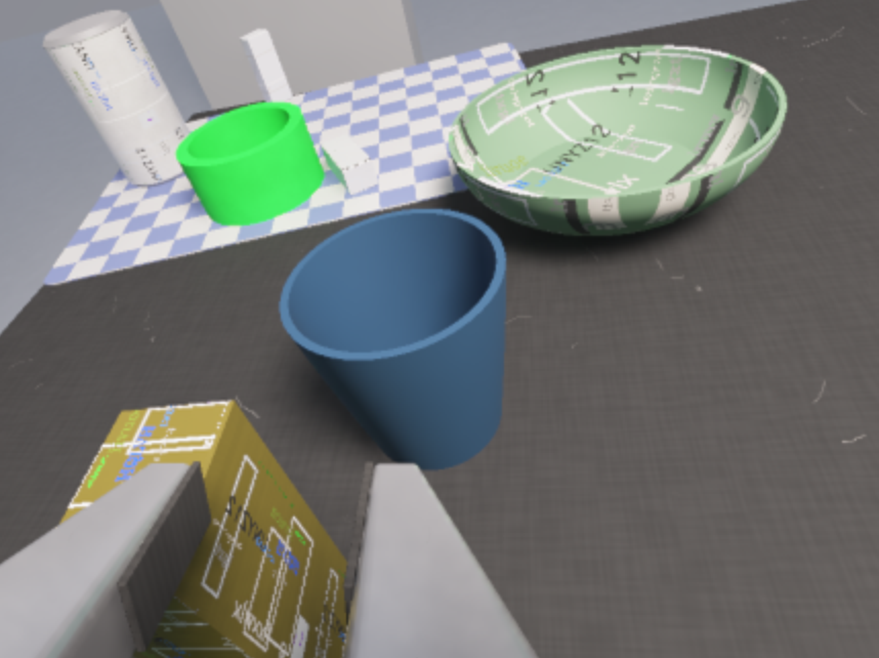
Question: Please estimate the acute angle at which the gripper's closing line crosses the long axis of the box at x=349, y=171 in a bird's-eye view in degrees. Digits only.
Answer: 65

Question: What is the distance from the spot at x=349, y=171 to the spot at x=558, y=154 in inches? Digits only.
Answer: 5.5

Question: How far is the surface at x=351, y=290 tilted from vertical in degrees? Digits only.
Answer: 8

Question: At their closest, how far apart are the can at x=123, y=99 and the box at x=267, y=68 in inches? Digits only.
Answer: 3.6

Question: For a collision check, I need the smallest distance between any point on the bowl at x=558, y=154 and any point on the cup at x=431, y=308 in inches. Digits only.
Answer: 2.4

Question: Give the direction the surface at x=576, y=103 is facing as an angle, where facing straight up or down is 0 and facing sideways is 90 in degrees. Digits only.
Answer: 48

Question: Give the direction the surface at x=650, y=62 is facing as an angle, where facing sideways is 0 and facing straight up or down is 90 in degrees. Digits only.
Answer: 11

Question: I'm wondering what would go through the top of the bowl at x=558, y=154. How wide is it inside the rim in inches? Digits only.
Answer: 6.6

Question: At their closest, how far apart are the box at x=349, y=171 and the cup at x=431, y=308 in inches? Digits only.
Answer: 7.0

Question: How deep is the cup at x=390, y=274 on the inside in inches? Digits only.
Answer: 3.0

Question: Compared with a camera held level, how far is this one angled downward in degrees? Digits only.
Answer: 43

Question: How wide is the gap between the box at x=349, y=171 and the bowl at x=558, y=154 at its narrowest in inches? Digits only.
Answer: 2.9

